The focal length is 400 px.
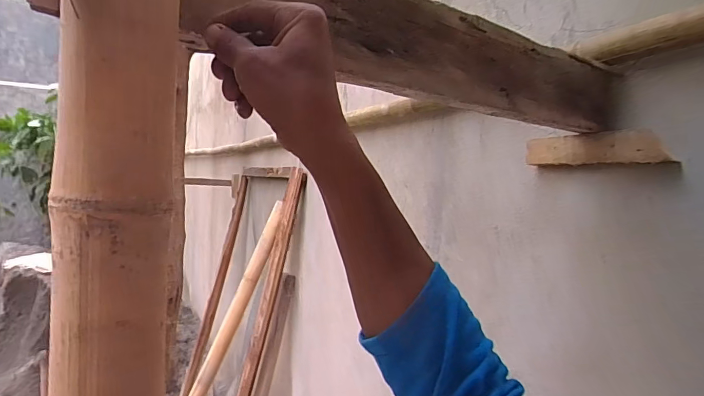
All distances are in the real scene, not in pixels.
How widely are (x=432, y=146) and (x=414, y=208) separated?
0.588 ft

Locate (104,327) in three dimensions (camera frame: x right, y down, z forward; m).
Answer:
(-0.159, 0.083, 0.259)

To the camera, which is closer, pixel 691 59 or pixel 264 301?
pixel 691 59

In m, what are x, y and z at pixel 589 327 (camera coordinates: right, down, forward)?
(0.443, 0.241, 0.753)

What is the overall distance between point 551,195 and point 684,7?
0.348 m

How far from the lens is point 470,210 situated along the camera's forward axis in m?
0.955

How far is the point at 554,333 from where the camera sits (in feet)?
2.610

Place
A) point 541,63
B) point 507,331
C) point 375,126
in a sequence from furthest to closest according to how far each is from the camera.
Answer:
point 375,126 > point 507,331 > point 541,63

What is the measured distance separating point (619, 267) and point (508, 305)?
10.21 inches

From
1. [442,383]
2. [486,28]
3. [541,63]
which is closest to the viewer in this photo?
[442,383]

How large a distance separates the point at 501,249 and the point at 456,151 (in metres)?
0.272

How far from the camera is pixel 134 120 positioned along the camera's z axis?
0.856 feet

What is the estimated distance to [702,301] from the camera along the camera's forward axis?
2.090ft

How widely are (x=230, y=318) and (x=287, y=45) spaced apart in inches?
65.65

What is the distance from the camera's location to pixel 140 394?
28.0 centimetres

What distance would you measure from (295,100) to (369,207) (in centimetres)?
9.2

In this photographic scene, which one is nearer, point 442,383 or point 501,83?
point 442,383

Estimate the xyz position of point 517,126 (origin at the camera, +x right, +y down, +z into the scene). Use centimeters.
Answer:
(34.7, -15.0, 84.6)

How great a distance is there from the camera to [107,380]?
0.263 meters

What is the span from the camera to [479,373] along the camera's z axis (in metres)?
0.291

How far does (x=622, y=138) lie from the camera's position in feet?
2.149

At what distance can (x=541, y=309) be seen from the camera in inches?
32.33

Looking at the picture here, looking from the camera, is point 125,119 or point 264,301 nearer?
point 125,119
